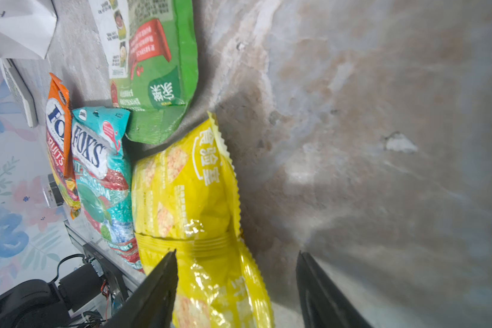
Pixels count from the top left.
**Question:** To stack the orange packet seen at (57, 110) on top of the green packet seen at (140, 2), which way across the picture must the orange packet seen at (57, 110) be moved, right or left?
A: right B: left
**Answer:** A

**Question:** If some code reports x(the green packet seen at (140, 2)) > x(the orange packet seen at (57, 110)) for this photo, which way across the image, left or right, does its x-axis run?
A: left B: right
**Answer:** B

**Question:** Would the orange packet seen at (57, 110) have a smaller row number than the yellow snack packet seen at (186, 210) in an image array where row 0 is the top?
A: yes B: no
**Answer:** A

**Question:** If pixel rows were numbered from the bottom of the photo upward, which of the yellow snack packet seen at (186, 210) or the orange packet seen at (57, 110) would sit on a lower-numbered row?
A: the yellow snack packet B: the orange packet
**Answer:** A

